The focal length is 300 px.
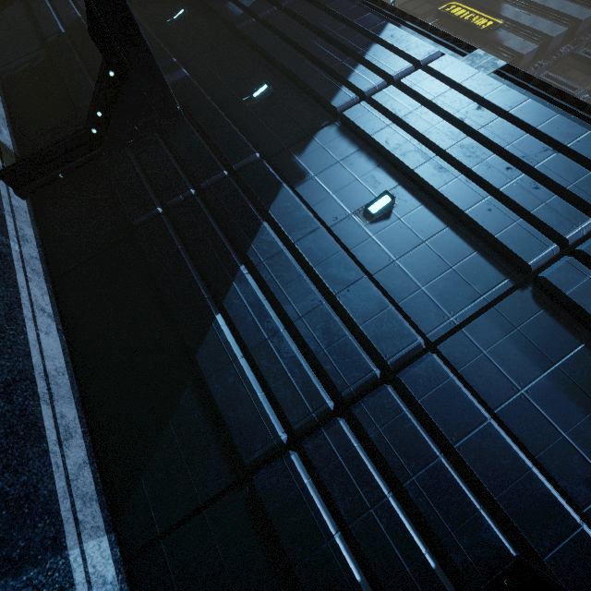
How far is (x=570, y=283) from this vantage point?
5105 millimetres

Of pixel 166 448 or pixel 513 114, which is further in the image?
pixel 513 114

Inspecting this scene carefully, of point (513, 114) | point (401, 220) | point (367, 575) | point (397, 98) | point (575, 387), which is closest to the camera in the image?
point (367, 575)

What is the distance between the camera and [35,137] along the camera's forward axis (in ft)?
31.6

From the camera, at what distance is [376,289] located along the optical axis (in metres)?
5.59

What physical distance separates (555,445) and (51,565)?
7002mm

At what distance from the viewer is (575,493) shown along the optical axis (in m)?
4.12

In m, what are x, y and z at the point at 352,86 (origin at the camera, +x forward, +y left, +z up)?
(8.18, -1.57, 5.79)

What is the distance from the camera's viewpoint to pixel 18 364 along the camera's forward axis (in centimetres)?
491

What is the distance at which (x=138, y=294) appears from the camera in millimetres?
6520

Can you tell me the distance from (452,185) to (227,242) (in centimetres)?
500

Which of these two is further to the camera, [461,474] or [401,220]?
[401,220]

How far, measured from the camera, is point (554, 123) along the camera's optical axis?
6.60m

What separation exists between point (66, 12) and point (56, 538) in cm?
1921

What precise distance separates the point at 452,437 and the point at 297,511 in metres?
2.53

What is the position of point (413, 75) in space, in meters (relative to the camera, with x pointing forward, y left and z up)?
(7.95, -3.17, 5.92)

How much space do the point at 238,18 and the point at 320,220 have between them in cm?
932

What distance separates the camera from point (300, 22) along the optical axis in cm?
1006

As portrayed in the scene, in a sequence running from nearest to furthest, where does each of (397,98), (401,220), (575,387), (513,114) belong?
(575,387) < (401,220) < (513,114) < (397,98)

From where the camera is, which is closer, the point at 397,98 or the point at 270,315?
the point at 270,315

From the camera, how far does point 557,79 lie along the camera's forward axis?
72.7ft

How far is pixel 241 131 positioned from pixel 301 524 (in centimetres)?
921

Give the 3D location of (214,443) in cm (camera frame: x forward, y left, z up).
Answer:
(504, 138, -253)
